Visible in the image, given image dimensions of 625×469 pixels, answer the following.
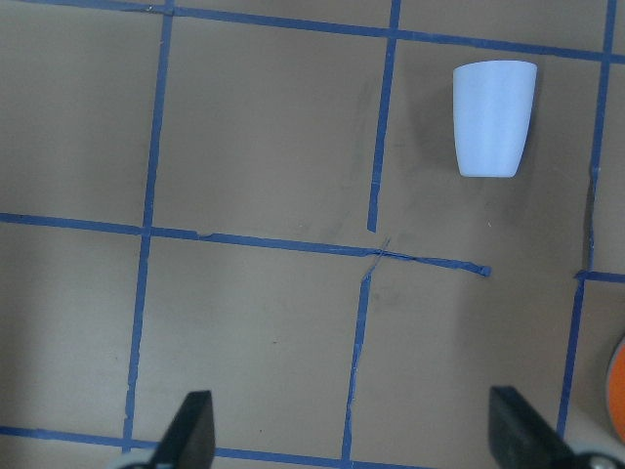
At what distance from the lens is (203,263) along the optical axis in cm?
49.5

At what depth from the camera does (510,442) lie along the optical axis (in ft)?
0.42

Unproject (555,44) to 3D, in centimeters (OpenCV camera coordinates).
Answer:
(26.4, -21.0, 49.4)

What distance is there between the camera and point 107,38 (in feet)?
1.60

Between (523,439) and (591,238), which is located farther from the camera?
(591,238)

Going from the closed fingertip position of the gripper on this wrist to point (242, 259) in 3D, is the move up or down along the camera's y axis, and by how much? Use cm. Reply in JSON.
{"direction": "up", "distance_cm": 3.2}

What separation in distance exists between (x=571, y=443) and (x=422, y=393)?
7.00 inches

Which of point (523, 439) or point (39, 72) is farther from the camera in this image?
point (39, 72)

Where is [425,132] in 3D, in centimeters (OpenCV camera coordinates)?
(12.2, -11.3, 49.6)

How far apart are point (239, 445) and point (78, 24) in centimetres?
49.0

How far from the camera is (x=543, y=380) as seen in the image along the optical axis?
1.645ft

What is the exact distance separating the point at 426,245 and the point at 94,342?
1.243ft

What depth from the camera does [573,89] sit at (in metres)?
0.50

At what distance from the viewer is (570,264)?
49.9 centimetres

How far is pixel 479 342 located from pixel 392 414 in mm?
126

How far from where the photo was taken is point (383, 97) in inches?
19.43

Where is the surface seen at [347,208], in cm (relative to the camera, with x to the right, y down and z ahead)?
(3.6, -3.0, 49.5)

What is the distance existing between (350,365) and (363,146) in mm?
241

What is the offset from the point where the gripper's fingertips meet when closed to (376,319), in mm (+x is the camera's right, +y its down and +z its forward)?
(57, 34, 338)

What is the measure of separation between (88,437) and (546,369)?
1.680ft

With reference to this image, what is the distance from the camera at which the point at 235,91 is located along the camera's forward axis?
491mm

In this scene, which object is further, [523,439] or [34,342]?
[34,342]

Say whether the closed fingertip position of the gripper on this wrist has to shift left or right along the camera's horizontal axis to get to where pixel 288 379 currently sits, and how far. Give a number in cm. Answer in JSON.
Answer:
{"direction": "left", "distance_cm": 4.0}

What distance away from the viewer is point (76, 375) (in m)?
0.50

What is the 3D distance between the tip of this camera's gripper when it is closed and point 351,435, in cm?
37.8
